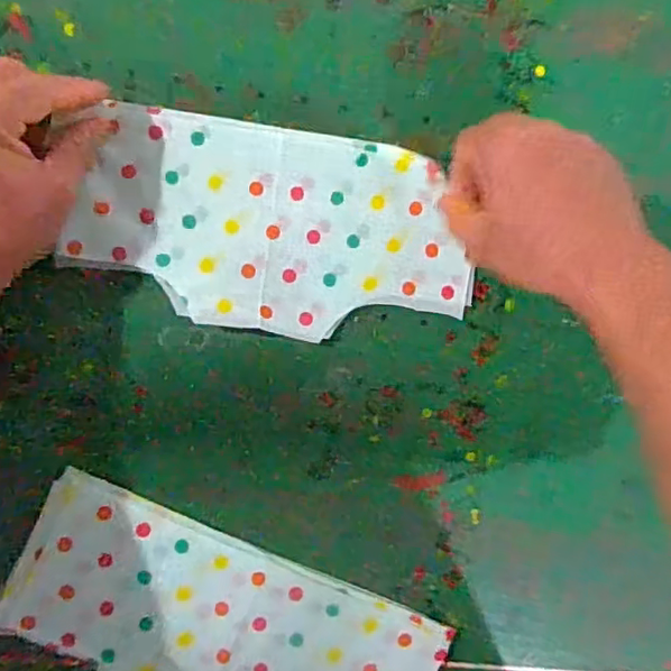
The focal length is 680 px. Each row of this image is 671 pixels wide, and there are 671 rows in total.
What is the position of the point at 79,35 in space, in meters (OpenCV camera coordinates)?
(-0.172, -0.201, 0.459)

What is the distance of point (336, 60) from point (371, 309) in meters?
0.181

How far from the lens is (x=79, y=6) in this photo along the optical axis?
0.462 meters

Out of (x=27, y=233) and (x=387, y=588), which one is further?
(x=387, y=588)

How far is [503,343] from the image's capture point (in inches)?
19.55

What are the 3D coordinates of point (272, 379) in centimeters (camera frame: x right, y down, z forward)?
(-4.3, 3.1, 46.5)

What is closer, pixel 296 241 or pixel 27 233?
pixel 27 233

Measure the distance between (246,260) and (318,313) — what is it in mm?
61

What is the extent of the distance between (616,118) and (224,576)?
46.7cm

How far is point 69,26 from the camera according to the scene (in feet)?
1.504

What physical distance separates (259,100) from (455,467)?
297 millimetres

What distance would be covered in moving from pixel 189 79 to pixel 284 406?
0.236 m

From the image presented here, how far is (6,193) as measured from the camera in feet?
1.333

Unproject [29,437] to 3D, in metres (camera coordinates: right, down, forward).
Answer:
(-0.198, 0.066, 0.438)

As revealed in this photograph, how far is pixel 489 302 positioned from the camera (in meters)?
0.490

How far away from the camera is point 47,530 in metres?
0.447

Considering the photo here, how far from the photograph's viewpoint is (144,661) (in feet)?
1.486

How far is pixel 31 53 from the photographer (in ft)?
1.487

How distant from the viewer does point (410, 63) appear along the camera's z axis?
1.629 feet

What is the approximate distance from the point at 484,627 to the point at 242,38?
17.95 inches
